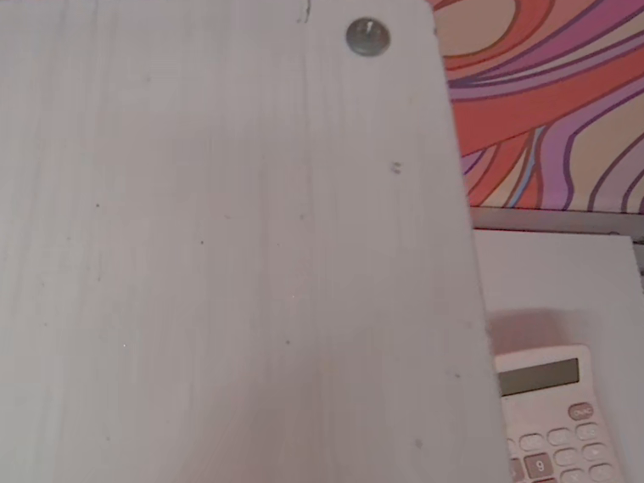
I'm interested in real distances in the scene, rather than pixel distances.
The Euclidean distance from the point at (4,236) to the point at (34,217) measures 0.9 centimeters.
The depth of the point at (4,236) is 13.7 centimeters.
The point at (390,115) lies at roughly 17.3 centimeters from the camera.
The distance from the point at (498,480) to the point at (10,189) is 13.6 centimeters.
